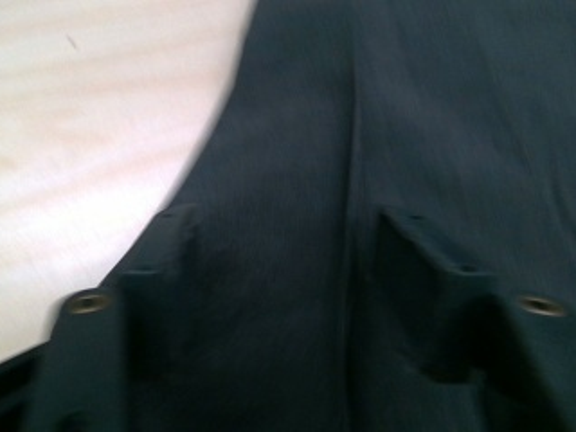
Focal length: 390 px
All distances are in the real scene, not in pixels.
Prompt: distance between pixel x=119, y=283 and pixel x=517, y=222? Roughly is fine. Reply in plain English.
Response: ~16 centimeters

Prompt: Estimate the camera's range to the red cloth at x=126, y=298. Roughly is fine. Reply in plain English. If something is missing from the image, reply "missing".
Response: missing

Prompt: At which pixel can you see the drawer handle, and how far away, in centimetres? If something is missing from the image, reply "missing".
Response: missing

